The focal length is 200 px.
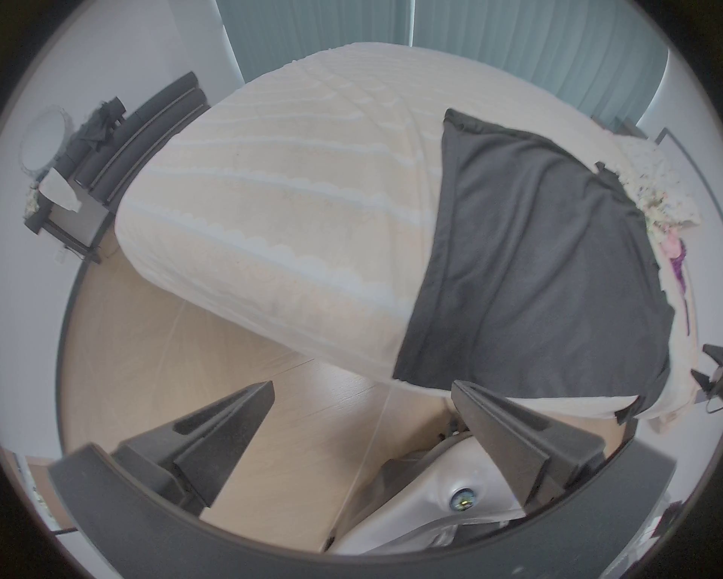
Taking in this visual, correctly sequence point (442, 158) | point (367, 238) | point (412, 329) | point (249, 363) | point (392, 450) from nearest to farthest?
point (412, 329) < point (367, 238) < point (442, 158) < point (392, 450) < point (249, 363)

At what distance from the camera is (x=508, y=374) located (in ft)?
0.414

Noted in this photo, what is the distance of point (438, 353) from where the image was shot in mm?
133

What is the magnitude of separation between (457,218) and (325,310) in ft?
0.447

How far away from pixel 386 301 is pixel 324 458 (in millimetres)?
585

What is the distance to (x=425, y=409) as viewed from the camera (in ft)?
1.595

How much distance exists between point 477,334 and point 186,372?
2.884ft

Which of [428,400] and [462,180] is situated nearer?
[462,180]

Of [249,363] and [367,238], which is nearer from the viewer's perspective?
[367,238]

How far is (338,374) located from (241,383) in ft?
1.045

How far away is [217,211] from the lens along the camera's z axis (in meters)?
0.174

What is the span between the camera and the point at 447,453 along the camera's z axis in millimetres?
269

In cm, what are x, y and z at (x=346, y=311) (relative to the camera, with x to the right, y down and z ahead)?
(-1.1, 1.7, 14.9)

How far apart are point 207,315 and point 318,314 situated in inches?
27.19

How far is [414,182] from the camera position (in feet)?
0.579

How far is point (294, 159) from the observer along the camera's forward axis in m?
0.195

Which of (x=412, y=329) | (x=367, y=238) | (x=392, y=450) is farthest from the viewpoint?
(x=392, y=450)

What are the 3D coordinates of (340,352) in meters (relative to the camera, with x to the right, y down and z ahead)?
(-0.020, 0.063, 0.192)

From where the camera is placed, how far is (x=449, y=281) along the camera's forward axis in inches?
5.38

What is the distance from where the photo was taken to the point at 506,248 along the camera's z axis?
0.143 metres

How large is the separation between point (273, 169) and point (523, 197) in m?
0.283

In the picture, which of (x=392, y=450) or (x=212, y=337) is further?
(x=212, y=337)

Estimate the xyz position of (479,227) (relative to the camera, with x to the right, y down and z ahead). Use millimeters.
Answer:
(103, -54, 149)
